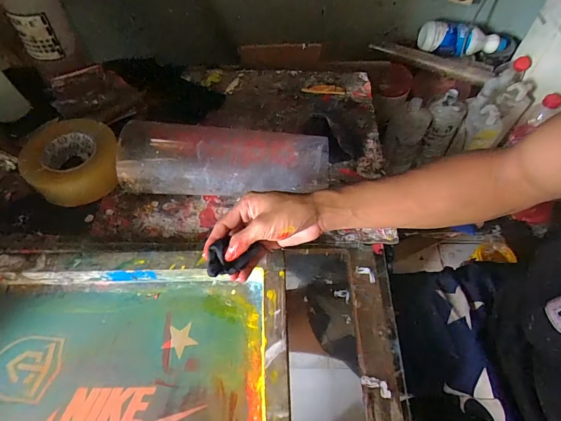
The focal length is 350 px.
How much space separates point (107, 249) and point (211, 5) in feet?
2.538

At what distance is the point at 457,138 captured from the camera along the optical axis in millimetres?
783

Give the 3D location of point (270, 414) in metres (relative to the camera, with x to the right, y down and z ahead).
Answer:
(-0.010, 0.209, 0.359)

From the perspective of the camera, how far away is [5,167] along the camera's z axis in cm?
52.8

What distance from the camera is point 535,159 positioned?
32.2cm

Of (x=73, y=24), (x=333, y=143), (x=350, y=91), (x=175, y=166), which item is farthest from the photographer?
(x=73, y=24)

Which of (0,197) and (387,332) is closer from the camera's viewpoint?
(387,332)

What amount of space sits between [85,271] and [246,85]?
17.13 inches

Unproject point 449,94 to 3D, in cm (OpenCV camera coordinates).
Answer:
(34.8, -23.8, 71.8)

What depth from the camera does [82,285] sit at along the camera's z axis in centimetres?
47.5

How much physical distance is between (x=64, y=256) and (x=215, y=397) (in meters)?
0.264

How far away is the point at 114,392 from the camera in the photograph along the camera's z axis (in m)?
0.405

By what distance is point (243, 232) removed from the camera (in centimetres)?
38.1

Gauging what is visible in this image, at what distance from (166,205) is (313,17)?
74.5cm

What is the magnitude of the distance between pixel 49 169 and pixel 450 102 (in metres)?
0.739

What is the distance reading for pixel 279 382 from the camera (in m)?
0.373

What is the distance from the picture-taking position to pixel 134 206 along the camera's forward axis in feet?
1.780

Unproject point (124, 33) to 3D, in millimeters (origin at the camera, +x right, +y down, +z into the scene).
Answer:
(-463, -525, 1035)

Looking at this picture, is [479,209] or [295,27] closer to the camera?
[479,209]

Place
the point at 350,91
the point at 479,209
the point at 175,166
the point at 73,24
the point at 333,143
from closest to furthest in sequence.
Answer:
the point at 479,209 < the point at 175,166 < the point at 333,143 < the point at 350,91 < the point at 73,24

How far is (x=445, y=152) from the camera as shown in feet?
2.632

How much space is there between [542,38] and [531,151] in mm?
616

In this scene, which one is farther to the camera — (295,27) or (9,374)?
(295,27)
